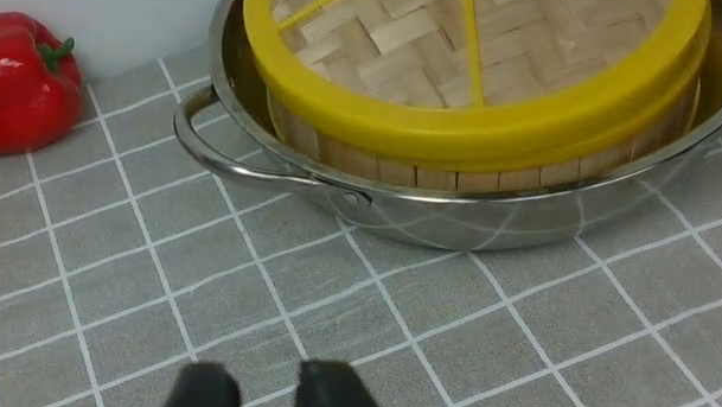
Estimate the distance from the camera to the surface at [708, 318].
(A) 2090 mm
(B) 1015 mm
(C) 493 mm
(C)
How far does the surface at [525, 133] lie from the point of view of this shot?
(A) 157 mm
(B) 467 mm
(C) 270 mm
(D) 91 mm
(B)
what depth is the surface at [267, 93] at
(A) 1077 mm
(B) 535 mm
(B)
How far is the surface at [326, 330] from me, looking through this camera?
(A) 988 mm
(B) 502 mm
(B)
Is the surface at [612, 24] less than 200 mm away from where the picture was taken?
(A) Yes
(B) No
(B)
